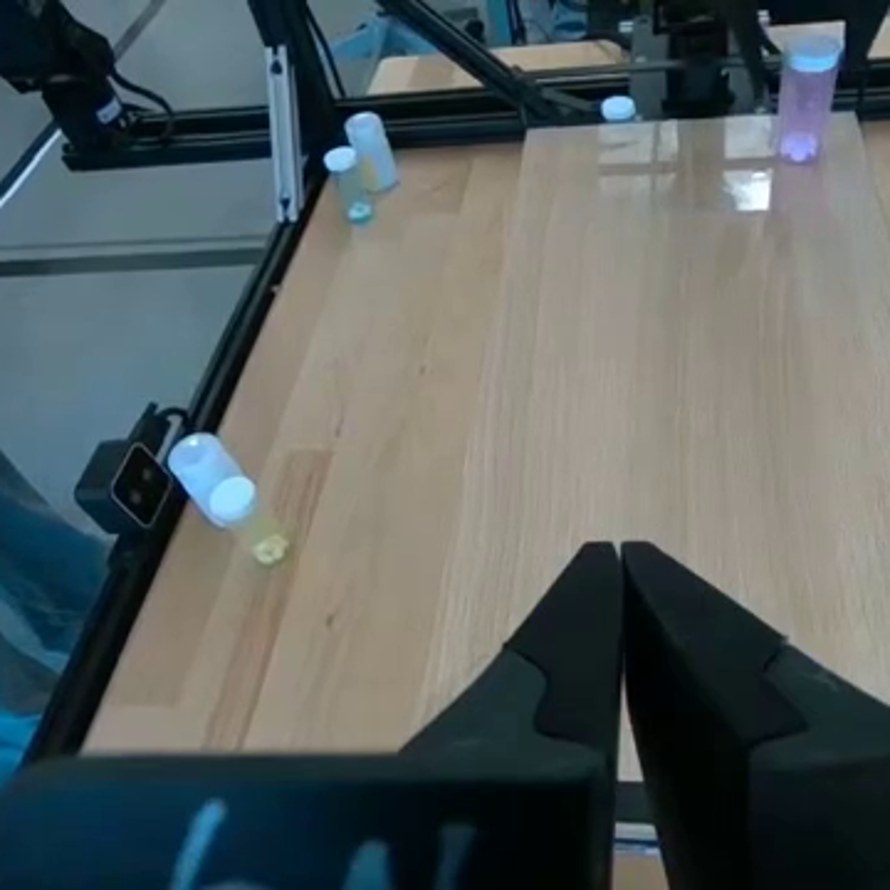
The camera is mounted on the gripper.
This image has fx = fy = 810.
sideways and vertical correction to aim the gripper at the pink bottle located at (x=812, y=58)? Tell me briefly.
=> Shift 11.7 cm right and 9.5 cm up.
Figure out the distance from the fingertips to the small pale bottle located at (x=245, y=517). Tell me briefly.
=> My estimate: 40.0 cm.
What's the forward offset of the pink bottle located at (x=812, y=58) from the fingertips along the tool axis? Tell me briefly.
=> Still 34.6 cm.
